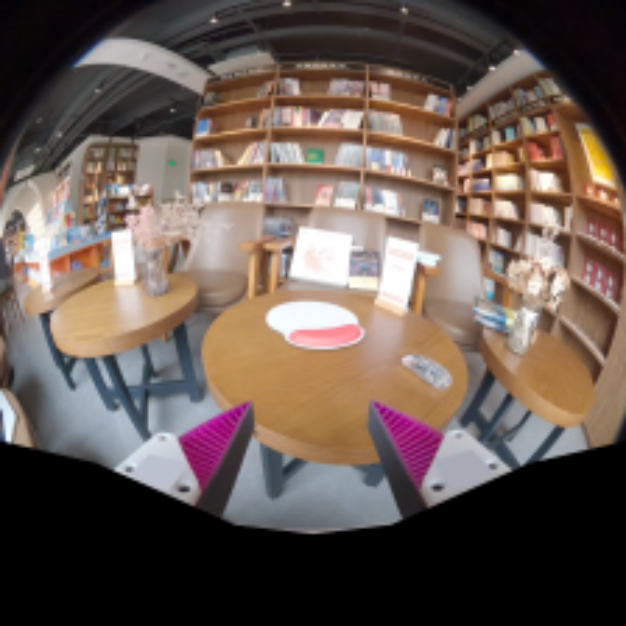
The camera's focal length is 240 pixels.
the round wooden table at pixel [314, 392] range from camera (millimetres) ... 388
